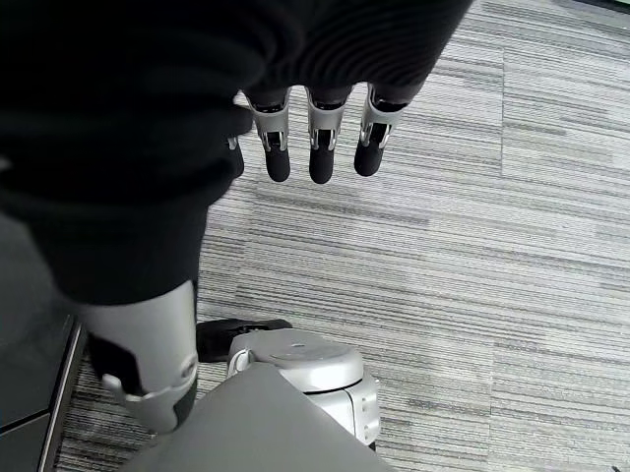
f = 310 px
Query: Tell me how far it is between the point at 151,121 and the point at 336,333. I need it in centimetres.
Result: roughly 50.4 cm
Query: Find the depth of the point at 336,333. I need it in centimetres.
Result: Depth: 52.4 cm.
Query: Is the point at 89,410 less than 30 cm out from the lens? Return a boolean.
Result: false
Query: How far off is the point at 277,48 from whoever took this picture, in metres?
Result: About 0.064 m.
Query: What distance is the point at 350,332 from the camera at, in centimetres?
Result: 52.4 cm or so.
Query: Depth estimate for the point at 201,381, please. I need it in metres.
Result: The depth is 0.505 m.
